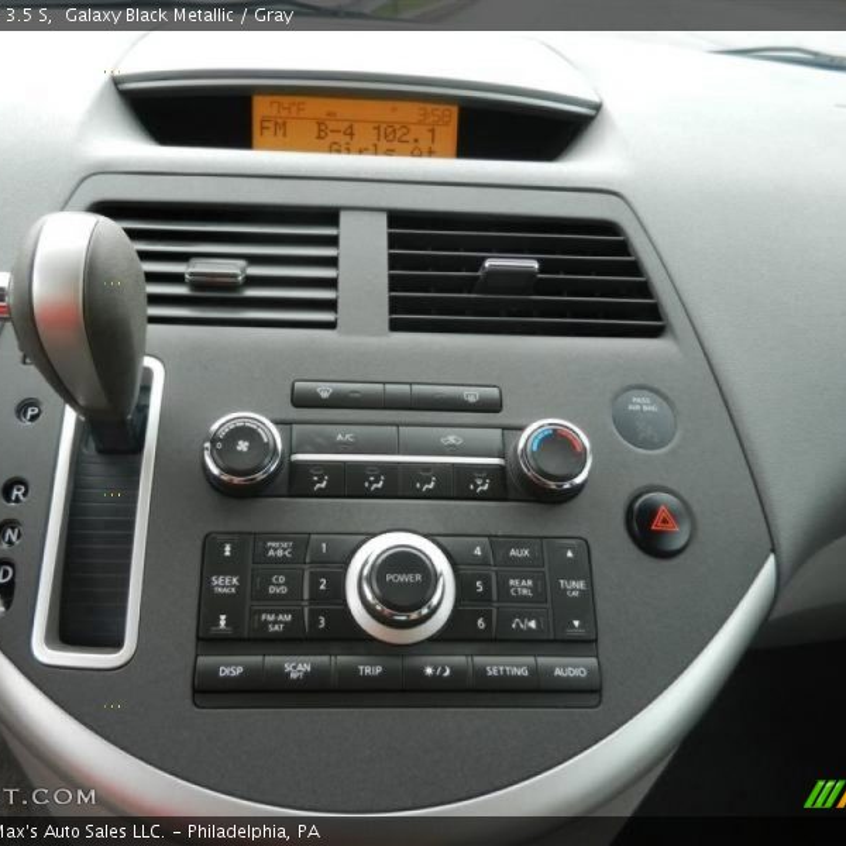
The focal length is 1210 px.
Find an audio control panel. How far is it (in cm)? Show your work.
Position in the image: (395, 619)
Edge pixels: (200, 619), (595, 619)
Span in pixels = 595 - 200 = 395 px
Physical span ~ 19.1 cm
Distance from the camera = focal length * physical span / span in pixels = 1210 * 19.1 / 395 = 58.5 cm
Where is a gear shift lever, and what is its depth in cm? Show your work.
Position in the image: (81, 319)
Edge pixels: (47, 215), (123, 451)
Span in pixels = sqrt((123 - 47)**2 + (451 - 215)**2) = 248 px
Physical span ~ 10.9 cm
Distance from the camera = focal length * physical span / span in pixels = 1210 * 10.9 / 248 = 53.2 cm
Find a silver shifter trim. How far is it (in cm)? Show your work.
Position in the image: (55, 546)
Edge pixels: (66, 664), (145, 357)
Span in pixels = sqrt((145 - 66)**2 + (664 - 357)**2) = 317 px
Physical span ~ 15.5 cm
Distance from the camera = focal length * physical span / span in pixels = 1210 * 15.5 / 317 = 59.2 cm
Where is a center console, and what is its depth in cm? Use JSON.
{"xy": [344, 505], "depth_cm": 60.8}
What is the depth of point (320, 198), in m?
0.678
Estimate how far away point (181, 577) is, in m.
0.593
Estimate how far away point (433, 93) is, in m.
0.738
